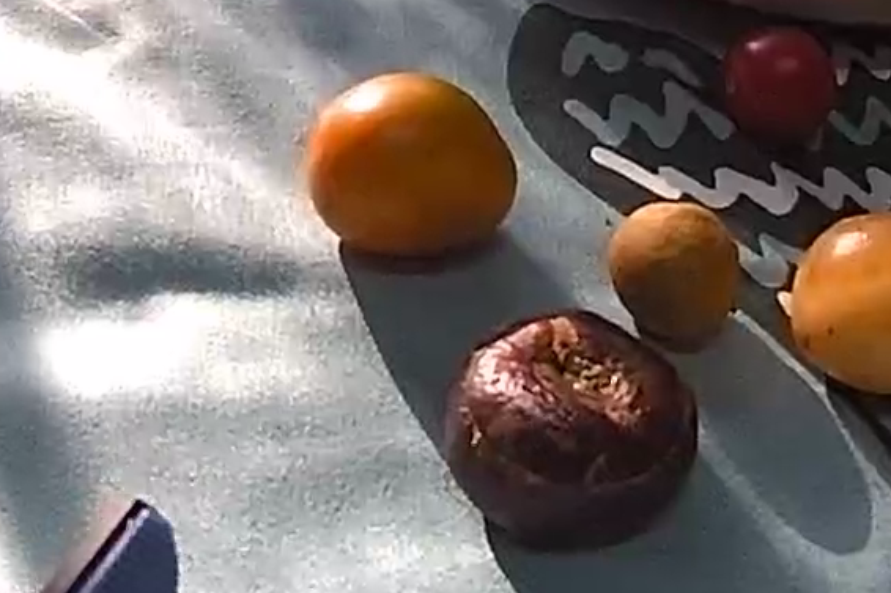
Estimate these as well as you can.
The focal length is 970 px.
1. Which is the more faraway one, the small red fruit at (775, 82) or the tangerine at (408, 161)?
The small red fruit
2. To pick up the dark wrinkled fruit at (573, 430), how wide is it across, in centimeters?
4.1 cm
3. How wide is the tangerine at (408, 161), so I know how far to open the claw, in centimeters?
4.2 cm
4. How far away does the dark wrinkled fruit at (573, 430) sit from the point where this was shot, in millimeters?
149 mm
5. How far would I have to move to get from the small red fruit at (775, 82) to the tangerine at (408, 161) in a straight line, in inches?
4.1 in
